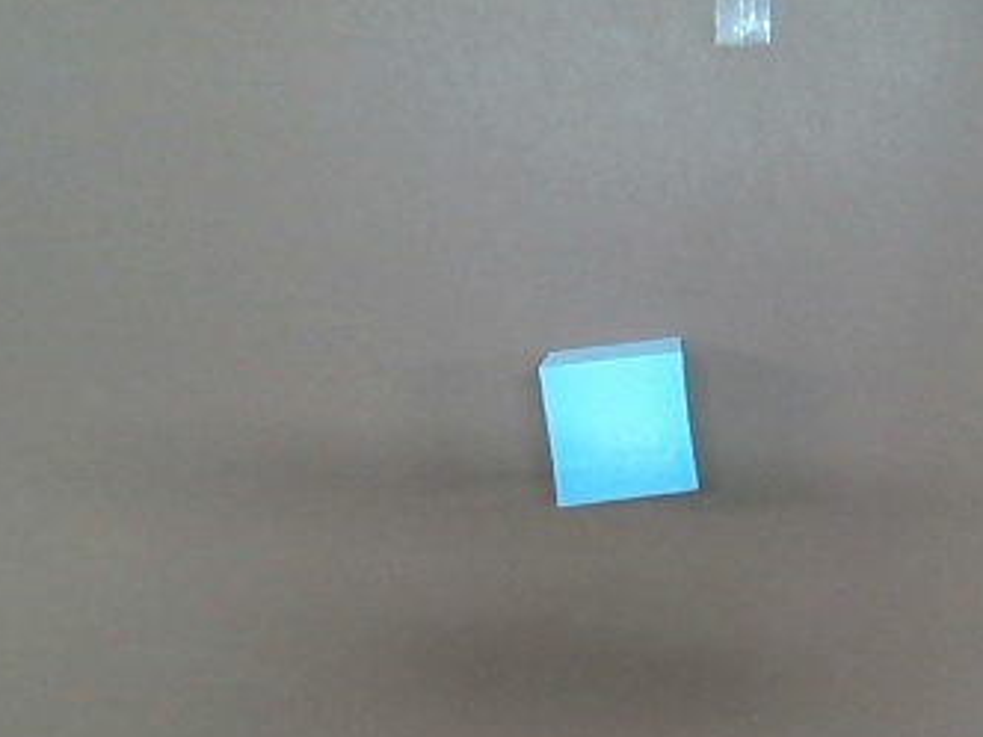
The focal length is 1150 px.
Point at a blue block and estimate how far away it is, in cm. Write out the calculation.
Position in the image: (611, 398)
Endpoints: (609, 348), (626, 498)
Size in pixels = √((626 - 609)² + (498 - 348)²) = 151 px
Physical size ≈ 6.3 cm
Distance from the camera = focal length × physical size / size in pixels = 1150 × 6.3 / 151 = 48.0 cm
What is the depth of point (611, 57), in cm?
50.3
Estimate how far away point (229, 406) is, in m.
0.542
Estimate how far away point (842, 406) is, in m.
0.540
